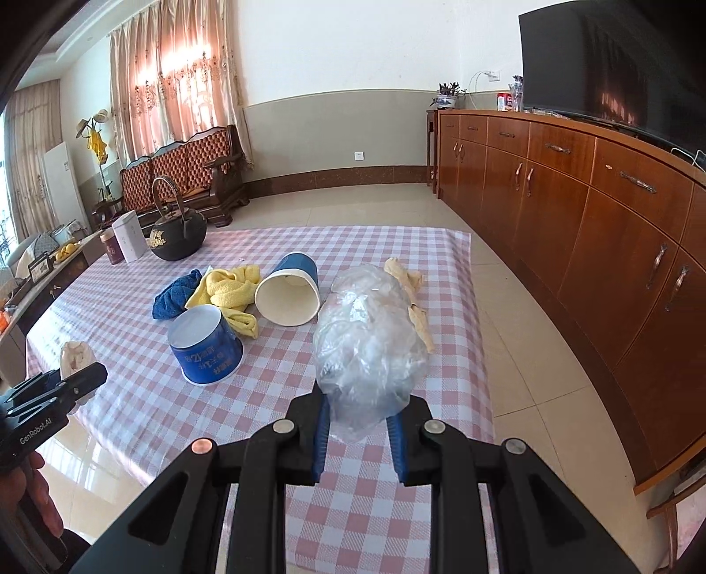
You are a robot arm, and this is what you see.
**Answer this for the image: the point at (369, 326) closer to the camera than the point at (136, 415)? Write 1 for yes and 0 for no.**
1

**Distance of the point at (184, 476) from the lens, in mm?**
It's about 52 mm away.

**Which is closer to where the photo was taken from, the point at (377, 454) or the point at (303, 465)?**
Going with the point at (303, 465).

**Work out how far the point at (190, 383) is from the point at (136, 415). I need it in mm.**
About 84 mm apart.

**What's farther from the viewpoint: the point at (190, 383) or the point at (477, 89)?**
The point at (477, 89) is more distant.

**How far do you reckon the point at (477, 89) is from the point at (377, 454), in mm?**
Just about 2521 mm.

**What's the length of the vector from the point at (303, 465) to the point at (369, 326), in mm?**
Around 51 mm.

